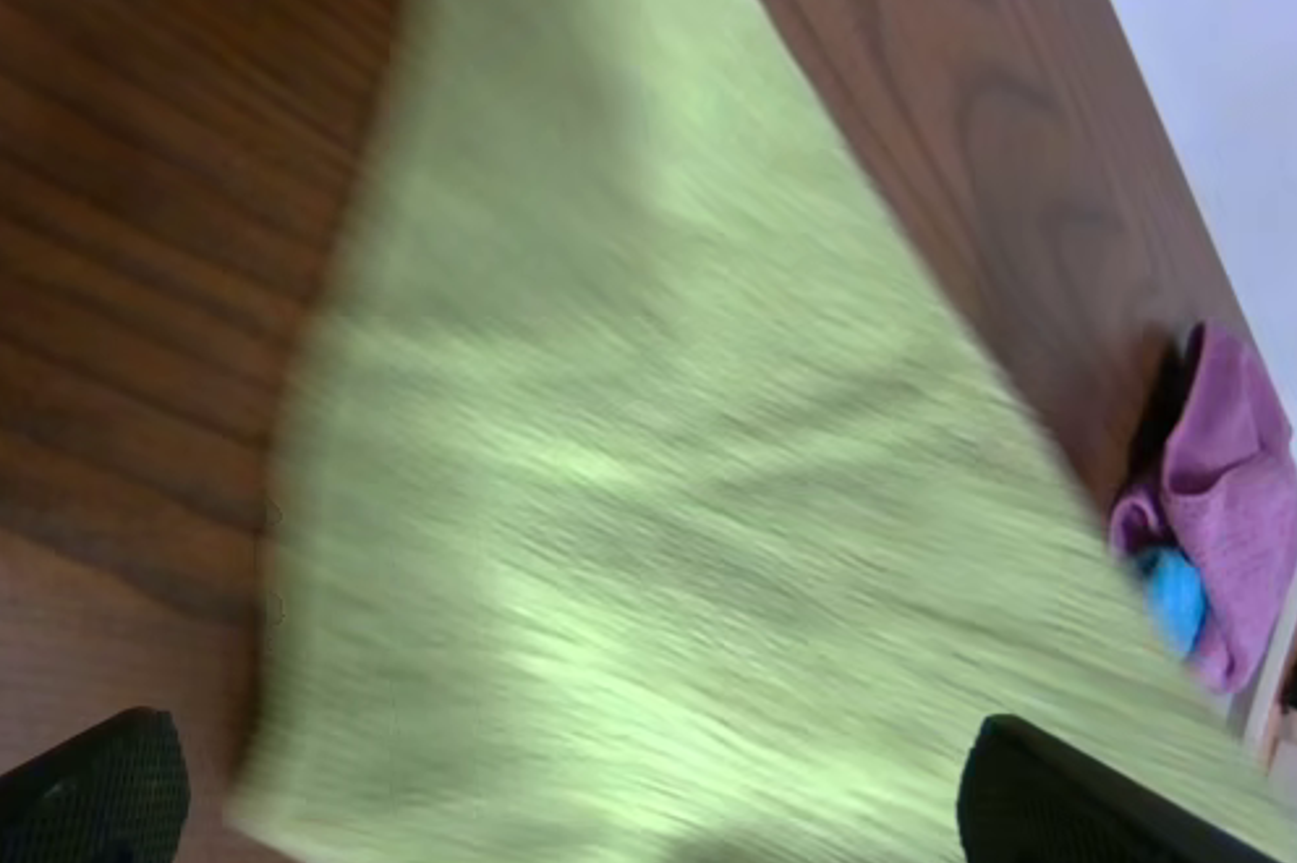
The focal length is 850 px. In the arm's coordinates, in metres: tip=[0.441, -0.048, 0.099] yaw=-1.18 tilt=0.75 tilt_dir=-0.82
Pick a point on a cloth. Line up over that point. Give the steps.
Cloth: pixel (689, 558)
Where the gripper would land: (214, 528)
Gap right in the image: about 0.133 m
Gap up in the image: about -0.032 m
Image right, in the arm's axes = (cos(yaw), sin(yaw)) = (cos(-1.18), sin(-1.18)) = (0.381, -0.925)
Image up, in the arm's axes = (-sin(yaw), cos(yaw)) = (0.925, 0.381)
Move = gap right * image right + gap up * image up = 0.133 * (0.381, -0.925) + (-0.032) * (0.925, 0.381) = (0.021, -0.135) m
Goal = tip + move = (0.441, -0.048) + (0.021, -0.135) = (0.462, -0.183) m
Distance to move = sqrt(0.021^2 + (-0.135)^2) = 0.137 m
Lined up before the move (within 0.02 m)? 0.137 >= 0.02, so no
